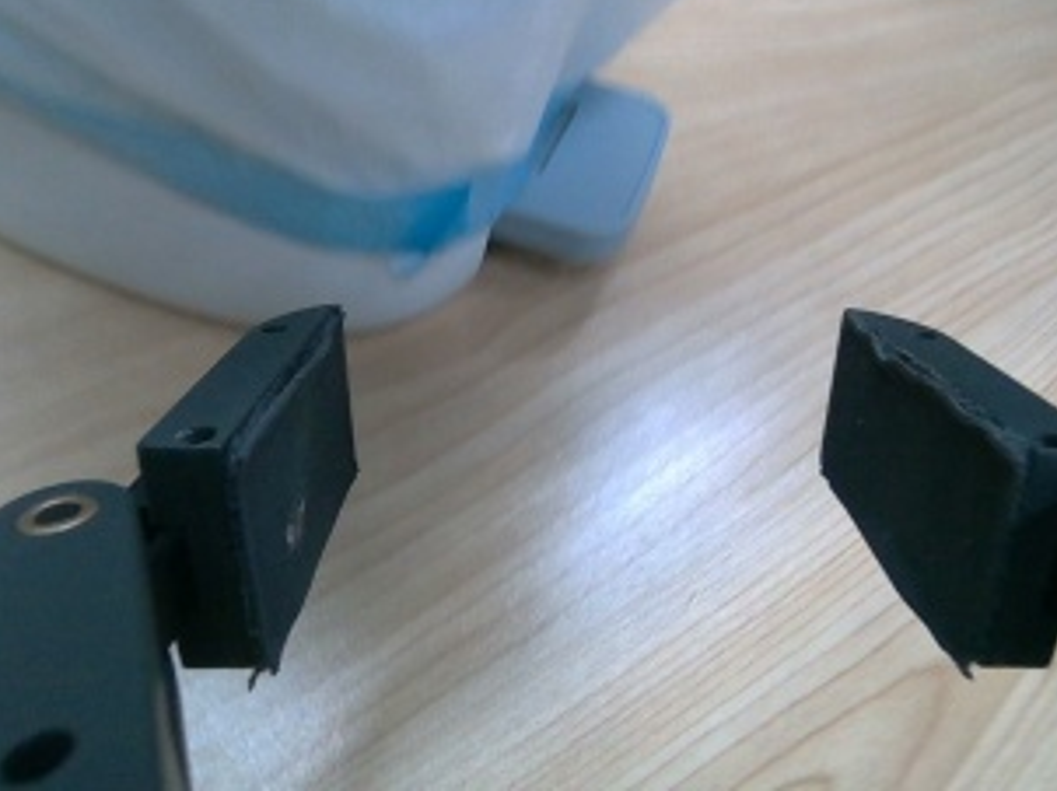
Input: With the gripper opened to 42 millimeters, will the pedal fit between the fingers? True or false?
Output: True.
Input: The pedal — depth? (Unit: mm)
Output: About 203 millimeters.
